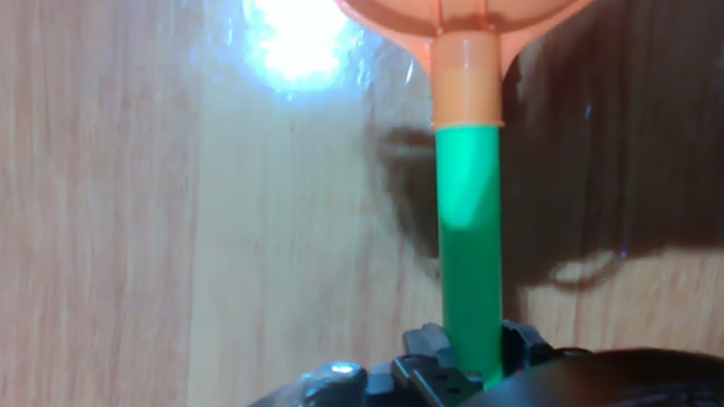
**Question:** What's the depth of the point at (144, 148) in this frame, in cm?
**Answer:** 27.2

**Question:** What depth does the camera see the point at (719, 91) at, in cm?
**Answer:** 24.3

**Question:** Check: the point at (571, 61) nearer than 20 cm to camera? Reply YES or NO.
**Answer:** NO

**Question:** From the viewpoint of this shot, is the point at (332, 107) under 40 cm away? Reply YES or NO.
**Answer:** YES

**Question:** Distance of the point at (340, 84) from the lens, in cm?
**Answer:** 25.5

